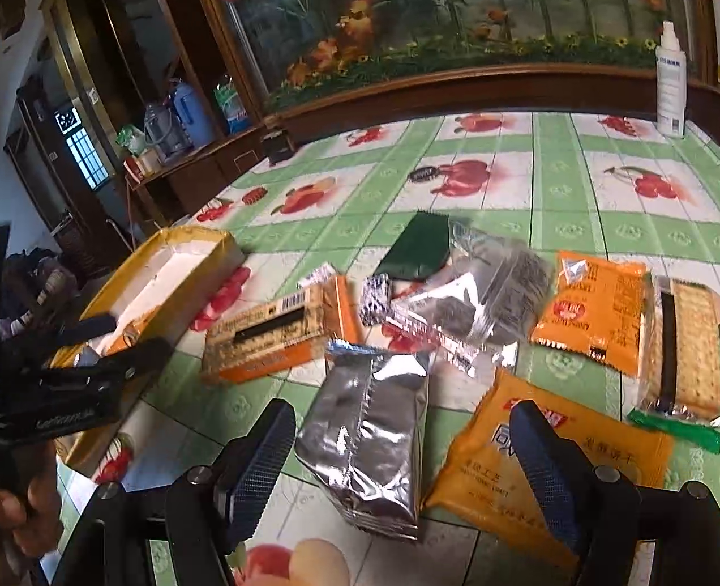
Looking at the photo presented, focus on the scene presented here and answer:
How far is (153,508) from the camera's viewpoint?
0.062 m

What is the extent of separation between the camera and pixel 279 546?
0.457 feet

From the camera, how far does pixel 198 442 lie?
0.675ft

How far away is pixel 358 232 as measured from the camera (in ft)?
1.063

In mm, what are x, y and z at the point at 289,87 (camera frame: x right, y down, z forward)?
(-316, -858, 1263)

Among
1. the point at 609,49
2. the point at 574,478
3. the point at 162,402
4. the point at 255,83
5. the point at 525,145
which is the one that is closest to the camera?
the point at 574,478

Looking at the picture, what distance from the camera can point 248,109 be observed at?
4.374 feet

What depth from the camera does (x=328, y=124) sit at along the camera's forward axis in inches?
49.81

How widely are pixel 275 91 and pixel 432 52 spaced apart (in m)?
0.691

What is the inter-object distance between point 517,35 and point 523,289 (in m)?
1.156

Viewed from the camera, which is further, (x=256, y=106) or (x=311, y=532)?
(x=256, y=106)

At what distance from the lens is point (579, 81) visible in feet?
2.617

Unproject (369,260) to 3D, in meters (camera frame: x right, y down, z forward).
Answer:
(0.008, -0.026, 0.283)

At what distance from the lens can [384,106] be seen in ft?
3.728

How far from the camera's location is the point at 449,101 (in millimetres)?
1038

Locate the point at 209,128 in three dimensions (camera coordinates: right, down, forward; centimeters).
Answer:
(-75.3, -79.7, 145.6)

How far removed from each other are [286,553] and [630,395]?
0.631ft

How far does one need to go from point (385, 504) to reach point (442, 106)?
4.003ft

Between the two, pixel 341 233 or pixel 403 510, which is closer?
pixel 403 510

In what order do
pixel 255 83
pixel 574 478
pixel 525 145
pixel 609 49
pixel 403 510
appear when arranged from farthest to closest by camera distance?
pixel 255 83, pixel 609 49, pixel 525 145, pixel 403 510, pixel 574 478

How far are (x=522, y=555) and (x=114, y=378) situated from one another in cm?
20.1

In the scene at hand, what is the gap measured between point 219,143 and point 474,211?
147.6 centimetres
